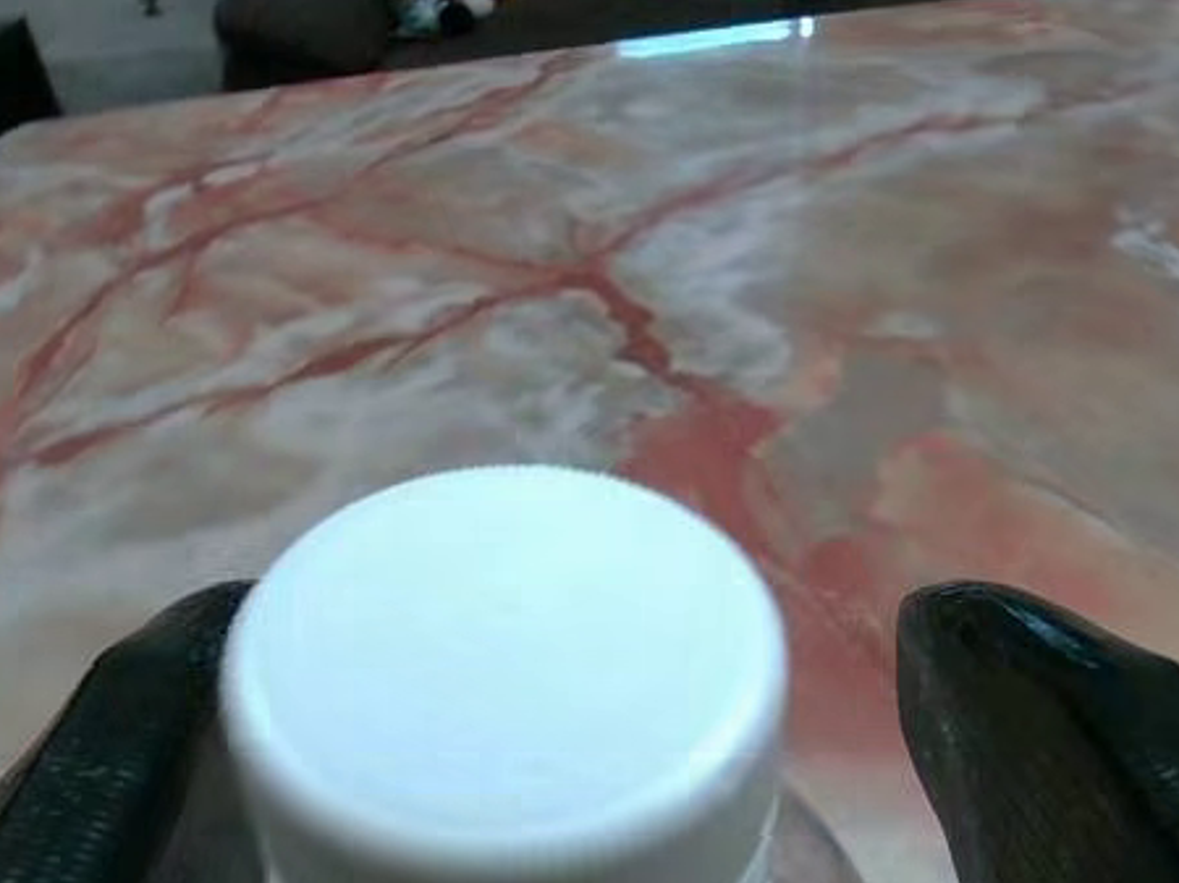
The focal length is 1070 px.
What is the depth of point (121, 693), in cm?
7.1
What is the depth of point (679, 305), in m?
0.367
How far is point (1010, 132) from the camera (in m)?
0.449
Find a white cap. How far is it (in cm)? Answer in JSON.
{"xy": [506, 687], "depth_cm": 6.1}
